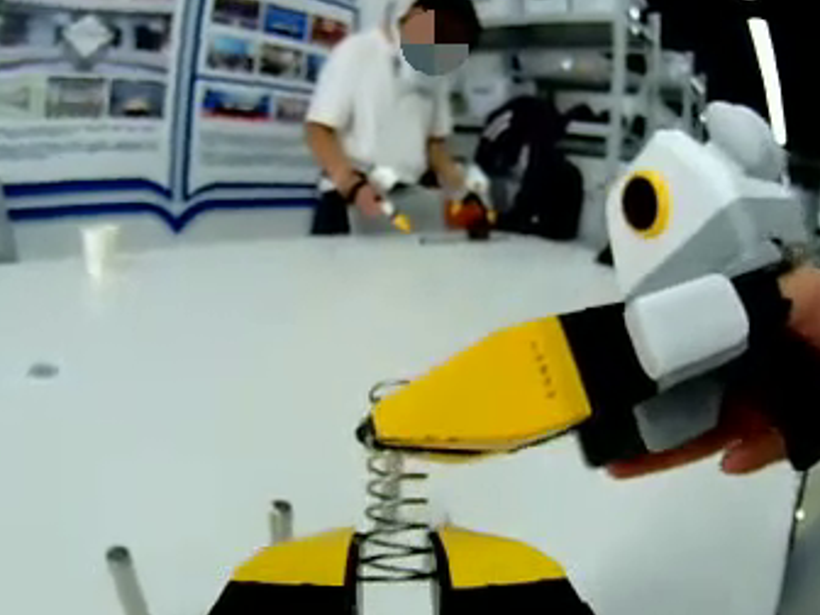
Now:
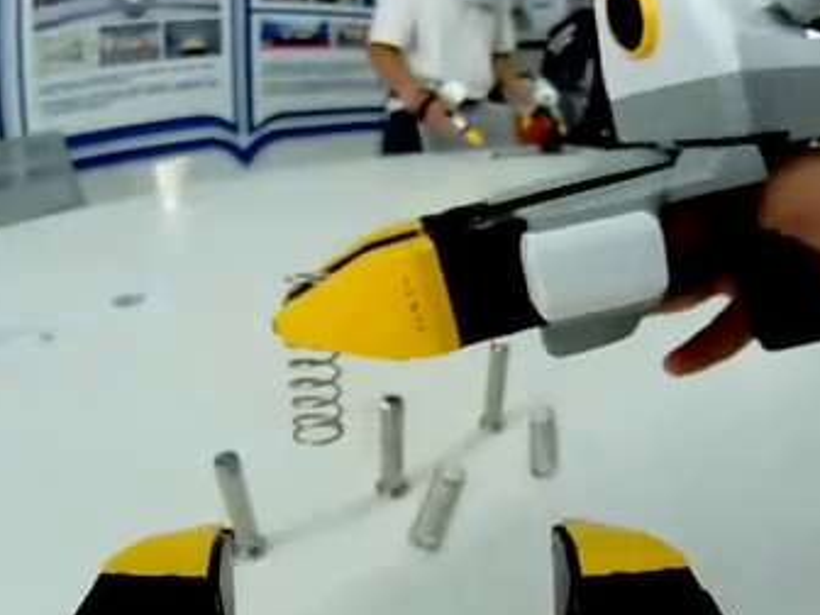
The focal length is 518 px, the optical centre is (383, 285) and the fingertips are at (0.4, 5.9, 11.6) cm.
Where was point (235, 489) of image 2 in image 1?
[126, 580]
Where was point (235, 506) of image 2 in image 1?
[127, 596]
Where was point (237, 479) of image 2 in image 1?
[128, 572]
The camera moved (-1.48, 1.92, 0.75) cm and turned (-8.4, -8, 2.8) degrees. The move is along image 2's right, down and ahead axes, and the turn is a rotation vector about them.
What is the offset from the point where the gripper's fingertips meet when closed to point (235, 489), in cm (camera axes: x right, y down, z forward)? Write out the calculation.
Same point in image 1: (126, 580)
Lens distortion: too large to triangulate
Depth ~ 19.7 cm
Right of the camera ~ -6.2 cm
Down from the camera ~ 8.4 cm
From the fingertips = (right, down, depth) - fingertips = (-6.2, 8.4, 19.7) - (0.4, 5.9, 11.6) = (-6.6, 2.5, 8.1) cm
Between the fingers? no
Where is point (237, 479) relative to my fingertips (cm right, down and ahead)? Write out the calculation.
Same point in image 1: (128, 572)
Lens distortion: too large to triangulate
Depth ~ 19.7 cm
Right of the camera ~ -6.0 cm
Down from the camera ~ 8.0 cm
From the fingertips = (right, down, depth) - fingertips = (-6.0, 8.0, 19.7) - (0.4, 5.9, 11.6) = (-6.4, 2.1, 8.1) cm
Between the fingers? no
